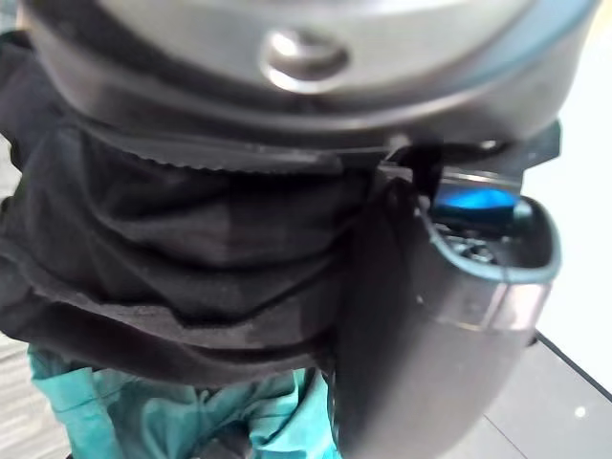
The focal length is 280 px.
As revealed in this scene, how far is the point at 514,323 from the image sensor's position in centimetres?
4.6

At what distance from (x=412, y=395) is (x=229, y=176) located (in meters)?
0.067

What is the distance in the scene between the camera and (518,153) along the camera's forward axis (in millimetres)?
53

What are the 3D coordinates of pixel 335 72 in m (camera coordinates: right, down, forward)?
(0.003, -0.028, 0.047)

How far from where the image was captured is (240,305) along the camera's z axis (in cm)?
8.4

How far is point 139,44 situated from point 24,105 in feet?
0.385

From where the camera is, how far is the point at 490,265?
0.149ft

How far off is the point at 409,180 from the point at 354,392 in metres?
0.051

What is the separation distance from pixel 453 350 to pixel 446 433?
0.081 feet

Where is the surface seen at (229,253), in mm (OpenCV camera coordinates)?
(-25, 2, 80)

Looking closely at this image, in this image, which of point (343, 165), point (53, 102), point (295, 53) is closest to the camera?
point (295, 53)

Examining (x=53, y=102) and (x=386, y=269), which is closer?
(x=386, y=269)

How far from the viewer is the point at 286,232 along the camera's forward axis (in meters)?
0.077

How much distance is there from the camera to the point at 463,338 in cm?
4.9

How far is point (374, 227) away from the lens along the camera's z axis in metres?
0.064

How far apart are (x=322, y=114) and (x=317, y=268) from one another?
0.043 metres

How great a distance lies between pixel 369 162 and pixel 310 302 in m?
0.043

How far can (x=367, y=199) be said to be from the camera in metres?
0.072

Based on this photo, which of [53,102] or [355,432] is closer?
[355,432]

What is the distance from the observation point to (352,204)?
0.242ft

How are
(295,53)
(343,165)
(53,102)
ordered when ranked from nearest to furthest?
(295,53), (343,165), (53,102)

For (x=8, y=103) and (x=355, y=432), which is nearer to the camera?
(x=355, y=432)

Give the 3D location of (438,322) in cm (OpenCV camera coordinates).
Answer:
(2.0, 1.3, 4.9)
